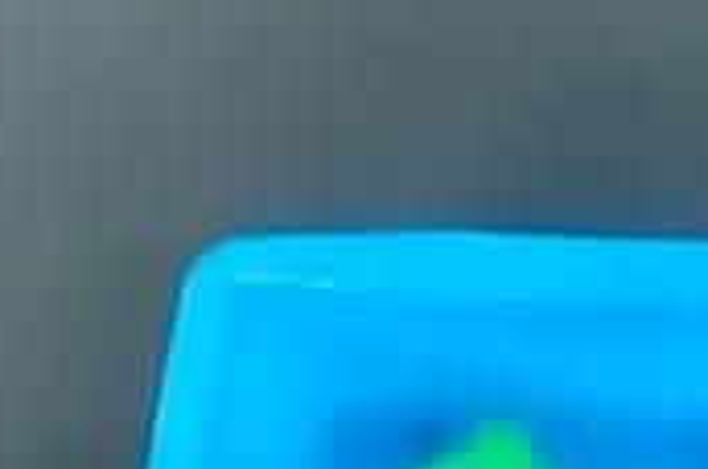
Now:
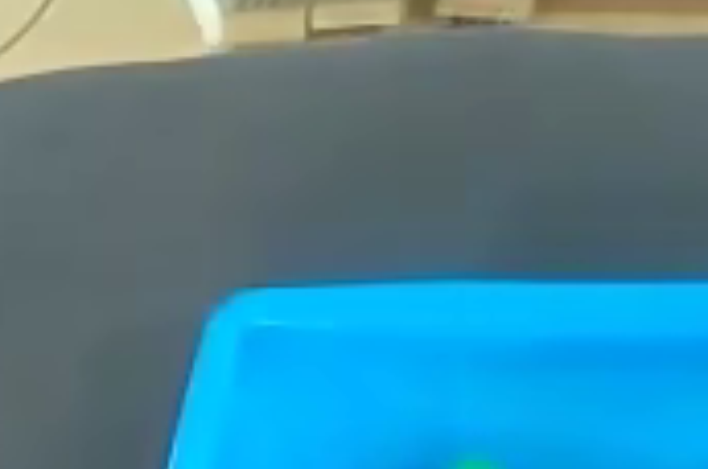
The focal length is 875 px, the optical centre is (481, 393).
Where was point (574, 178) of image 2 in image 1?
[590, 74]
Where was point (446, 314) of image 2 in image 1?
[454, 288]
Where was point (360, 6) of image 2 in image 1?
out of view
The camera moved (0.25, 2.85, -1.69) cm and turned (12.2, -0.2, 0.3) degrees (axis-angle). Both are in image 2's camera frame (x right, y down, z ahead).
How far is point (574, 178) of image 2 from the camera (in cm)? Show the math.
In image 1: (590, 74)
Lens distortion: too large to triangulate
Depth by eye ≈ 27.4 cm
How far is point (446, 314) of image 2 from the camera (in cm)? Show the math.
In image 1: (454, 288)
Lens distortion: small
Without the rotation = (454, 288) rotated by (-12.2, 0.2, -0.3) degrees = (457, 475)
Shift in y = 475 - 314 = 161 px
Pixels from centre = 475 - 393 = 82 px
Depth = (focal length × move down - pixels from centre × move ahead) / shift = (875 × 2.85 - 82 × (-1.69)) / 161 = (2493.75 - (-138.58)) / 161 = 2632.33 / 161 = 16.3 cm
